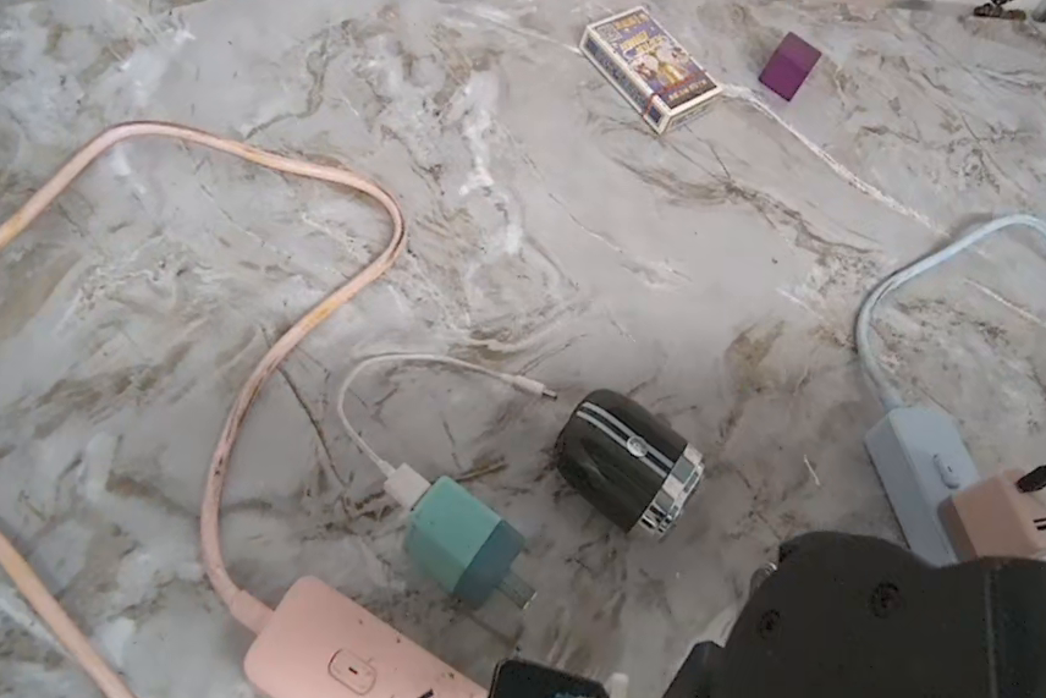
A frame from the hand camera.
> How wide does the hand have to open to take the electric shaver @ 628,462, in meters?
Around 0.07 meters.
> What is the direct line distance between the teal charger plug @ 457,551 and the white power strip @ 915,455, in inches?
Around 10 inches.
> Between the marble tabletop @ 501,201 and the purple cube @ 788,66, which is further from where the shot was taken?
The purple cube.
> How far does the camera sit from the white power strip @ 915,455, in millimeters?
Around 448 millimeters.
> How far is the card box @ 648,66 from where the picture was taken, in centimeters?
Around 56 centimeters.
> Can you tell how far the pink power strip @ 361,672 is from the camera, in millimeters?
Around 317 millimeters.
